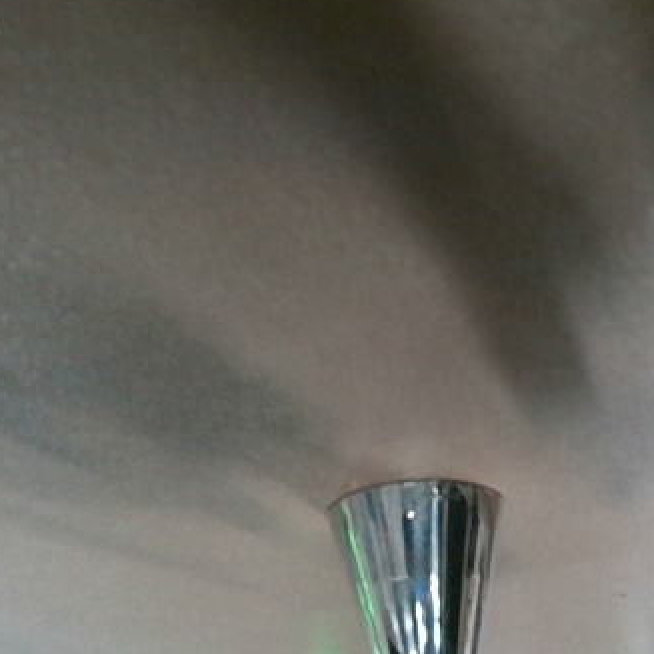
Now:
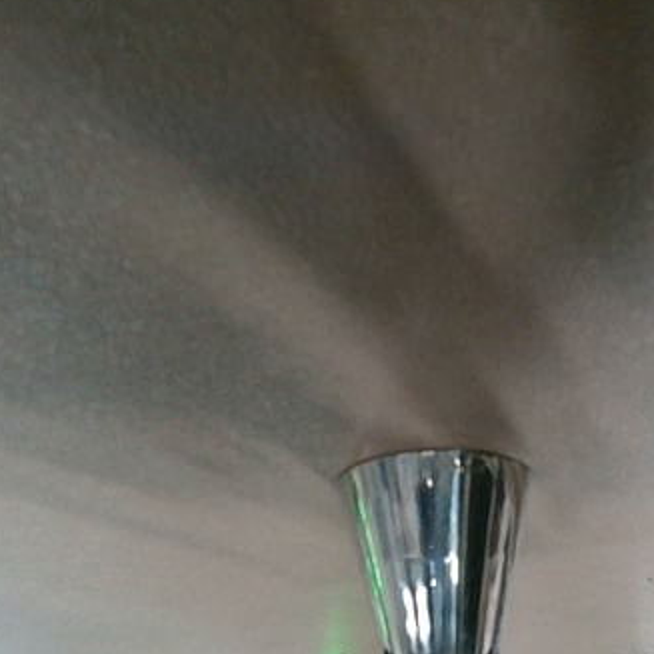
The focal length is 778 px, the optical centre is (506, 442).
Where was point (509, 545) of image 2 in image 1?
[483, 565]
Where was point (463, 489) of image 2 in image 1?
[441, 514]
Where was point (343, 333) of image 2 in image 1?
[332, 379]
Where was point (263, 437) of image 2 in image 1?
[260, 472]
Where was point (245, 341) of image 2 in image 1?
[247, 388]
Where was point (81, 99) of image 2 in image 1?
[124, 205]
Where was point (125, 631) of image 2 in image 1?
out of view
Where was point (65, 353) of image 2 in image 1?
[90, 404]
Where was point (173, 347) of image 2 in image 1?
[185, 395]
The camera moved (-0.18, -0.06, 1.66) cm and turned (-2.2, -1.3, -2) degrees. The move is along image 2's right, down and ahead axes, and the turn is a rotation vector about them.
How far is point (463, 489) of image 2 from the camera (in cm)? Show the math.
In image 1: (441, 514)
Lens distortion: small
With the camera's turn undone = (441, 514) rotated by (2.2, 1.3, 2) degrees = (457, 482)
Disparity in y = 482 - 489 = -7 px, too small to triangulate
Estimated depth: about 14.9 cm
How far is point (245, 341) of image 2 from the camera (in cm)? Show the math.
In image 1: (247, 388)
Lens distortion: small
With the camera's turn undone = (247, 388) rotated by (2.2, 1.3, 2) degrees = (268, 350)
Disparity in x = 268 - 245 = 23 px
Pixels from centre = 268 - 506 = -238 px
Depth = (focal length * move right - pixels from centre * move ahead) / disparity = (778 * (-0.18) - (-238) * 1.66) / 23 = (-140.04 - (-395.08)) / 23 = 255.04 / 23 = 11.1 cm
